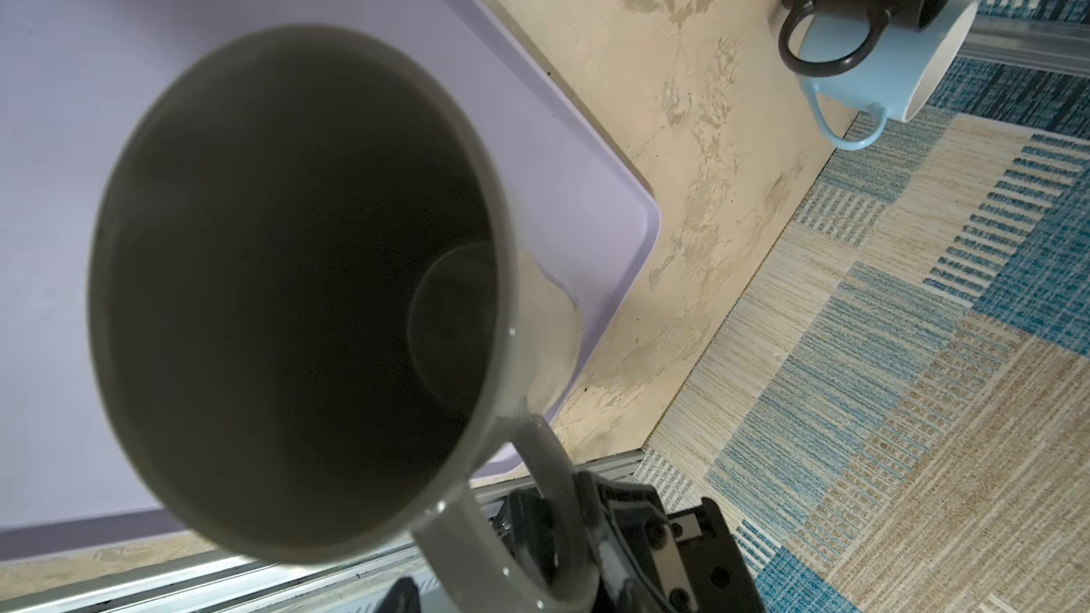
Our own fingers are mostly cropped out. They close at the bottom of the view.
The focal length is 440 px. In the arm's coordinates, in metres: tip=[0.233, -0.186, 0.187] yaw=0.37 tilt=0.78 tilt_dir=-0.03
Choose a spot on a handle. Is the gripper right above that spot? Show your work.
Handle: at (804, 6)
Spot straight below the gripper: (255, 270)
Error right in the picture ≈ 0.414 m
Error up in the picture ≈ 0.059 m
Picture right, in the arm's axes = (cos(yaw), sin(yaw)) = (cos(0.37), sin(0.37)) = (0.932, 0.362)
Picture up, in the arm's axes = (-sin(yaw), cos(yaw)) = (-0.362, 0.932)
Move = error right × picture right + error up × picture up = 0.414 × (0.932, 0.362) + 0.059 × (-0.362, 0.932) = (0.364, 0.205) m
Goal = tip + move = (0.233, -0.186) + (0.364, 0.205) = (0.597, 0.019) m
Length of the move = √(0.364² + 0.205²) = 0.418 m
Lined up (within 0.02 m)? 0.418 ≥ 0.02, so no
